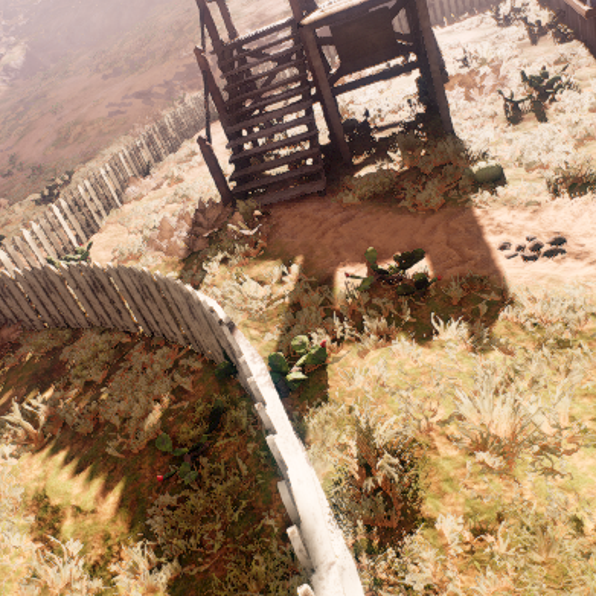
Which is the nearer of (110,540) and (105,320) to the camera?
(110,540)

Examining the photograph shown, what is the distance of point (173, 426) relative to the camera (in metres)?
4.44

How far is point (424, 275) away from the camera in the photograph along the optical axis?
480cm

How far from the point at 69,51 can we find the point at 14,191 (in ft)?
91.2

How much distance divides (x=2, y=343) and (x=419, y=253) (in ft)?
18.1

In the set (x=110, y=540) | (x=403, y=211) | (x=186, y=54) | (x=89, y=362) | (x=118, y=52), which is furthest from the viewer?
(x=118, y=52)

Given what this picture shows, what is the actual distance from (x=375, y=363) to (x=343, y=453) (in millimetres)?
856

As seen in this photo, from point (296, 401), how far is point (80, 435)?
7.30 feet

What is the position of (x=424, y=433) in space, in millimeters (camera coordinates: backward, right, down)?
(-3569, 852, 898)

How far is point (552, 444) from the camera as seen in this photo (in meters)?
3.20

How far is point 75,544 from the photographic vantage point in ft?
12.3

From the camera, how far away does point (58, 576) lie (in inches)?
138

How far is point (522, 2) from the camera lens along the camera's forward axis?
14427 millimetres

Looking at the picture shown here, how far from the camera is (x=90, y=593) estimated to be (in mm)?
3384

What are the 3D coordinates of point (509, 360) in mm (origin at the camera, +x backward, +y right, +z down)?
(-3710, 1506, 417)

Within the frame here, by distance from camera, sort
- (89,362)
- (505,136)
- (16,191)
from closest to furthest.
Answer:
(89,362) → (505,136) → (16,191)

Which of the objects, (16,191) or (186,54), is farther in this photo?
(186,54)

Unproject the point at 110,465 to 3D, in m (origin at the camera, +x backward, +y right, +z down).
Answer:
(-4.29, -1.61, 1.40)

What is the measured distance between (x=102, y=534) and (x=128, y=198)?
28.8 feet

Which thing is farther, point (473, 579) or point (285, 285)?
point (285, 285)

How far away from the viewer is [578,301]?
4008 millimetres

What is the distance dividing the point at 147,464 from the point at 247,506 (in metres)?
1.08

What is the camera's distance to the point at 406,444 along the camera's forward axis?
352 centimetres
